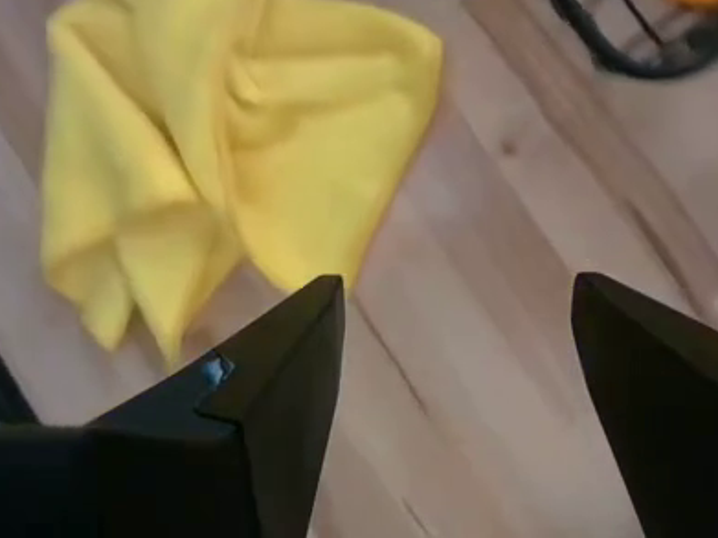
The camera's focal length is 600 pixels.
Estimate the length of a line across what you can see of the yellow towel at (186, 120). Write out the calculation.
True size ≈ 18.7 cm
Endpoints: (46, 117), (426, 127)
Size in the image = sqrt((426 - 46)^2 + (127 - 117)^2) = 380 px
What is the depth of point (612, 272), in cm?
27.5
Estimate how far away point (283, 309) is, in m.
0.089
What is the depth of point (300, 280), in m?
0.282
